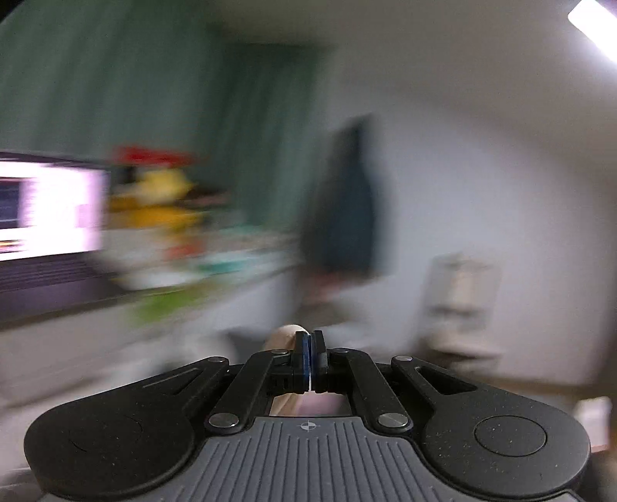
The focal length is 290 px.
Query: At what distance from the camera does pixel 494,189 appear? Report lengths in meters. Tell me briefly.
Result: In this image, the depth of pixel 494,189 is roughly 1.76 meters.
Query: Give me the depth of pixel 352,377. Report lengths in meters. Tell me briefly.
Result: The camera is separated from pixel 352,377 by 0.08 meters.
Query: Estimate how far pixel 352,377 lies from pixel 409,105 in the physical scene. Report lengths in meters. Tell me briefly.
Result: distance from pixel 409,105 to pixel 352,377 is roughly 2.17 meters
